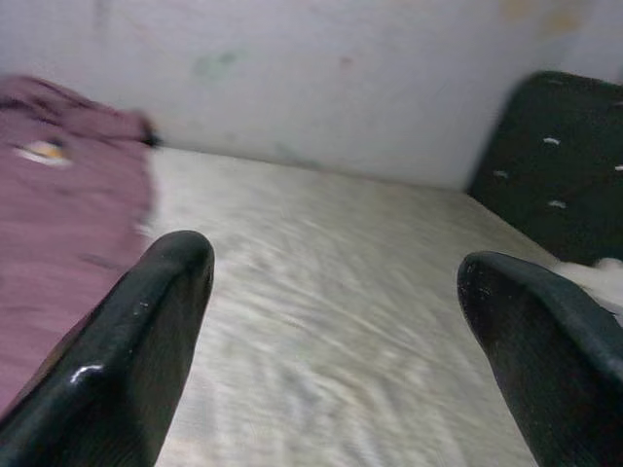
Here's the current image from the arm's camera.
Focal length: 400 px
<question>Let me know the depth of pixel (232,348).</question>
<answer>59.2 cm</answer>
<question>Give me the depth of pixel (321,291).</question>
<answer>78.2 cm</answer>
<question>Tell me which of pixel (23,128) and pixel (527,277) is more distant from the lens.</question>
<answer>pixel (23,128)</answer>
<question>Pixel (164,14) vs pixel (298,380): is the first one nearer the camera?</question>
<answer>no</answer>
<question>Camera distance of pixel (527,309)?</question>
<answer>7.4 cm</answer>
<question>What distance separates pixel (23,128) from pixel (164,14)?</question>
<answer>47.4 cm</answer>
